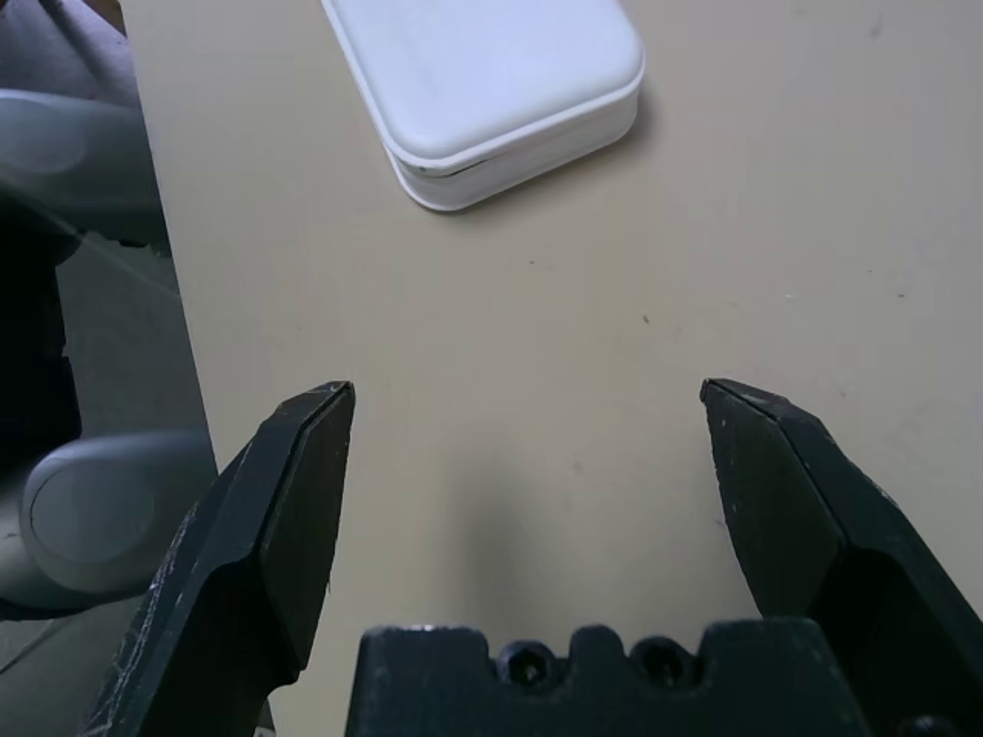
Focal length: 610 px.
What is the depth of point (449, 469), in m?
0.182
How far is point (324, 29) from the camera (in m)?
0.226
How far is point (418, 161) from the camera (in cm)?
19.1
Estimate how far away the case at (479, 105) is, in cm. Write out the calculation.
Actual span ≈ 8.9 cm
Opposite edges: (366, 105), (636, 105)
Apparent span = 636 - 366 = 270 px
Distance from the camera = focal length · actual span / apparent span = 610 · 8.9 / 270 = 20.1 cm
